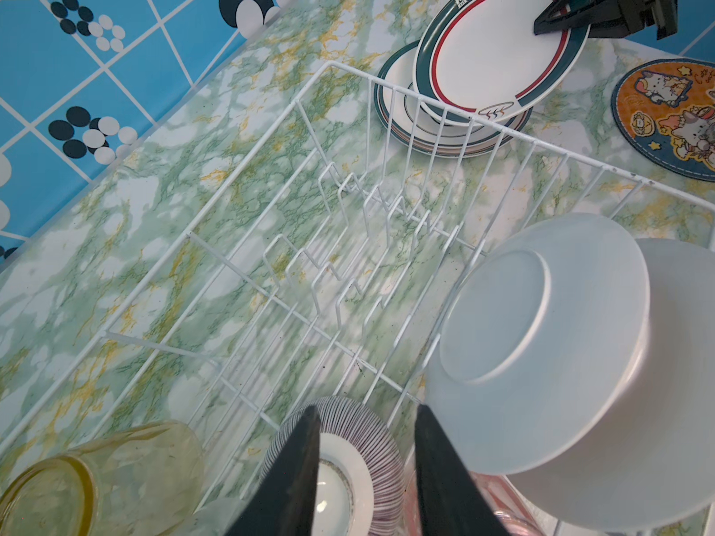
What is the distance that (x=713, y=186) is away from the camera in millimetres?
315

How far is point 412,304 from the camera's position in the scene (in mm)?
314

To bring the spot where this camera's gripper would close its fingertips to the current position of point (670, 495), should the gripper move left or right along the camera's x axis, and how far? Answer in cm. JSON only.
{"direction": "right", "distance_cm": 12.8}

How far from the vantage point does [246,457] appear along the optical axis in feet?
0.941

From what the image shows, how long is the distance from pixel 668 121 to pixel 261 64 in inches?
21.95

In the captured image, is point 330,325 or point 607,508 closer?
point 607,508

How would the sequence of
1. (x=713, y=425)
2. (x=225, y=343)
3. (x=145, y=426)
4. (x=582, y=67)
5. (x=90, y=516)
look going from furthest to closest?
(x=582, y=67)
(x=225, y=343)
(x=145, y=426)
(x=90, y=516)
(x=713, y=425)

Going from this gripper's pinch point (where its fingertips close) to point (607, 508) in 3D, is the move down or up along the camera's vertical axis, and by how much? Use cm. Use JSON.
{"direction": "down", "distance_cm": 5.9}

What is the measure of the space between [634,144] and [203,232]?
52.6 cm

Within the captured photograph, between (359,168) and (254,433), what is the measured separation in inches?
11.52

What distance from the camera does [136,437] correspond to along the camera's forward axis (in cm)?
23.5

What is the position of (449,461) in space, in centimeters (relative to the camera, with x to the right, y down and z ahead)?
(2.2, 4.2, 7.2)

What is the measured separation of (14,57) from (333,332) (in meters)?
0.450

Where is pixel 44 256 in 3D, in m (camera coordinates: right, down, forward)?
(-0.390, -0.015, 0.384)

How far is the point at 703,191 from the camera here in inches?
12.40

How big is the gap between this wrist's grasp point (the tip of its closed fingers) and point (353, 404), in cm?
16.3

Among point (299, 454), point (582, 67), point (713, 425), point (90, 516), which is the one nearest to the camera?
point (299, 454)

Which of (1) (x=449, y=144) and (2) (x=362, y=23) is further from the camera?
(2) (x=362, y=23)

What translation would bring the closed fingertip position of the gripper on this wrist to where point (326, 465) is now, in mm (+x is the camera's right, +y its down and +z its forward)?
(-21, 75, 107)

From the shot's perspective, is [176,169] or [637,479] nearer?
[637,479]

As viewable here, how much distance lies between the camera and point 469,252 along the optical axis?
12.78 inches

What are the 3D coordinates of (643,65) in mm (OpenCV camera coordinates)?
(382, -253, 374)

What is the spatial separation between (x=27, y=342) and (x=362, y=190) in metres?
0.409

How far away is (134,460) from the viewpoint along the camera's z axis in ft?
0.712

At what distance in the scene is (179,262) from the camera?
360 millimetres

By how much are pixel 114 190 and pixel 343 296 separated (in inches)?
13.68

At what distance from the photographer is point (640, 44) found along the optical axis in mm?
402
